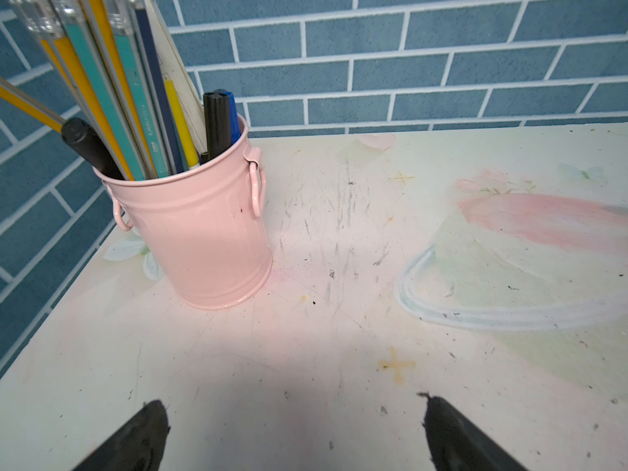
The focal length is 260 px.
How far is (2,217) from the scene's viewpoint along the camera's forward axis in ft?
0.752

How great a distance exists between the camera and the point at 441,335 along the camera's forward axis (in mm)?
198

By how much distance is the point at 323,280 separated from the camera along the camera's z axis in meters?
0.235

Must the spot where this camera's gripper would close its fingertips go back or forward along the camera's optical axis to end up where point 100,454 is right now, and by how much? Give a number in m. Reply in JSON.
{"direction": "back", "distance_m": 0.030}

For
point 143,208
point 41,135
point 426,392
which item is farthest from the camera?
point 41,135

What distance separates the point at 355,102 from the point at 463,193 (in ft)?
0.665

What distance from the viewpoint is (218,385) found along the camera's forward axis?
173 mm

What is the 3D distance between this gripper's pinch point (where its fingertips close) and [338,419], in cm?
8.9

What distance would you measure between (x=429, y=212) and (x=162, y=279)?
279 mm

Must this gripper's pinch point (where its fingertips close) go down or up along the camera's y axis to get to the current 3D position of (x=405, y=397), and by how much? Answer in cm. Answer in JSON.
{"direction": "down", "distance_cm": 4.0}

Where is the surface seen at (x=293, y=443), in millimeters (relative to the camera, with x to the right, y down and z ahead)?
(-13, 117, 150)

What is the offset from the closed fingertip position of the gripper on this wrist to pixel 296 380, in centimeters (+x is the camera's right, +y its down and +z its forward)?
(-0.4, 3.6, 8.7)

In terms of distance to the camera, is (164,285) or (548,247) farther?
(548,247)

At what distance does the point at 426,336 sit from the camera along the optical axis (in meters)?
0.197

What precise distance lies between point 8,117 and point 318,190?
1.035 ft

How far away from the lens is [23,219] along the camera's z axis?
0.811 feet

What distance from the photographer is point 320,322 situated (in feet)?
0.677

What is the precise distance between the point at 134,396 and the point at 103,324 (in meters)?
0.075

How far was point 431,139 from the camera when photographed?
0.403 meters

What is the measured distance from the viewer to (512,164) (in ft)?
1.151

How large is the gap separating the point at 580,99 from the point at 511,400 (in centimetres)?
42.9

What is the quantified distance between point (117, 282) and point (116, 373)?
0.299 feet

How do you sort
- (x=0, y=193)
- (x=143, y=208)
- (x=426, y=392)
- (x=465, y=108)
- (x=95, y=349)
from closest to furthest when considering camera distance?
(x=143, y=208) < (x=426, y=392) < (x=95, y=349) < (x=0, y=193) < (x=465, y=108)

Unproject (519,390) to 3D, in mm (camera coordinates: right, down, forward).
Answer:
(130, 92, 172)

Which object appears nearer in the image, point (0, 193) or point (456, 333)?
point (456, 333)

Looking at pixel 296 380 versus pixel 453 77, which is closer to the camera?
pixel 296 380

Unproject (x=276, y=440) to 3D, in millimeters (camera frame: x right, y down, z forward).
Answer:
(-23, 116, 151)
